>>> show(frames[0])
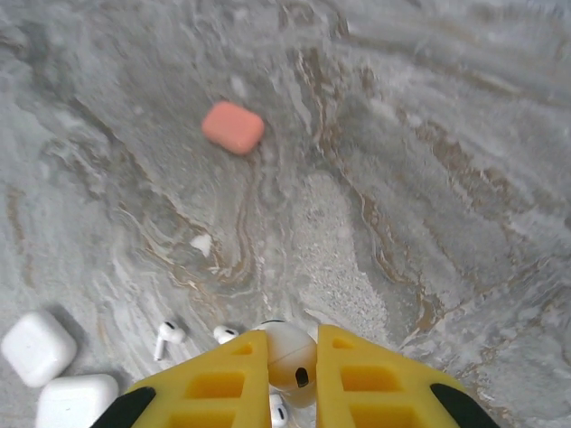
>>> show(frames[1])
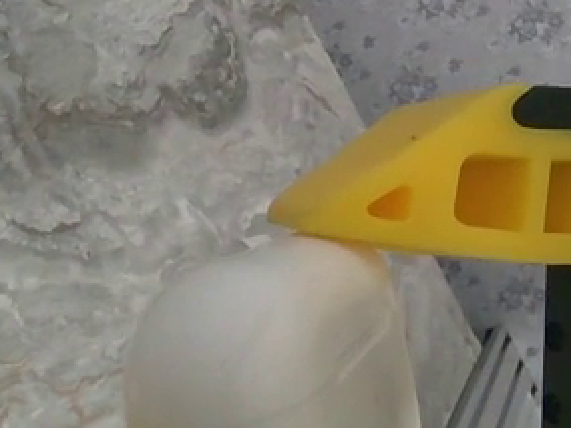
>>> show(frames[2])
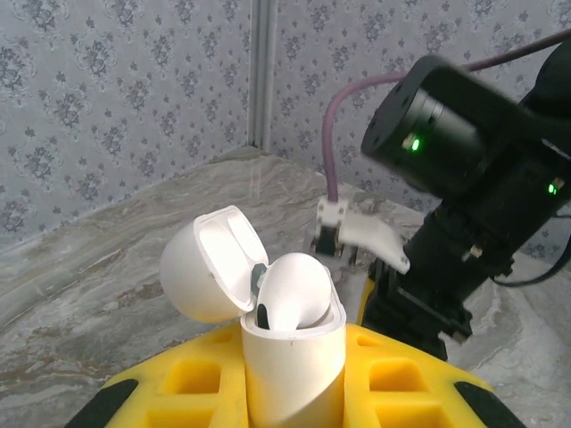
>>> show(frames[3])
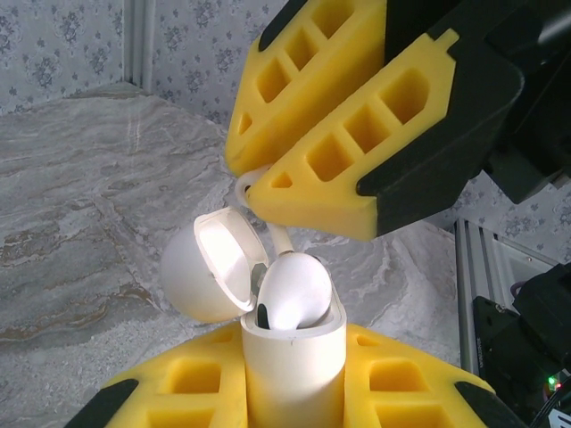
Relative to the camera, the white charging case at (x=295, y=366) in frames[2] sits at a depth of 60 mm.
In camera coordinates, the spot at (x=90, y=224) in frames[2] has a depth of 552 mm.
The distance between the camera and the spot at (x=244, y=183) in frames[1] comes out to 521 mm.
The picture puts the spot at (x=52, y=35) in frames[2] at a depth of 454 mm.
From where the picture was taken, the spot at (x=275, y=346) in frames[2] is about 60 mm away.
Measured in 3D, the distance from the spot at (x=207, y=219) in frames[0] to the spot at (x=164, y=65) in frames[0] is 205 mm.
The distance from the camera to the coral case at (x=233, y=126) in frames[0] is 341 mm.
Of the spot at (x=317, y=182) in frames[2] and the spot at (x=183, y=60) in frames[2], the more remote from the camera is the spot at (x=317, y=182) in frames[2].
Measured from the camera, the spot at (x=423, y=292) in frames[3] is 480 mm away.
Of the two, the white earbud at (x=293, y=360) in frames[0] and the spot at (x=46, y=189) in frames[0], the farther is the spot at (x=46, y=189) in frames[0].
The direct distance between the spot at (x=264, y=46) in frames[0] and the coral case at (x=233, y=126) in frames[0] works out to 126 mm.
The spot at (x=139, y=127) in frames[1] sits 459 mm from the camera.
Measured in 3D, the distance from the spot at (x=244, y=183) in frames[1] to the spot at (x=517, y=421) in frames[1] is 384 mm.
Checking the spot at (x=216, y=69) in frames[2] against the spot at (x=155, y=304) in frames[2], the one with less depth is the spot at (x=155, y=304) in frames[2].
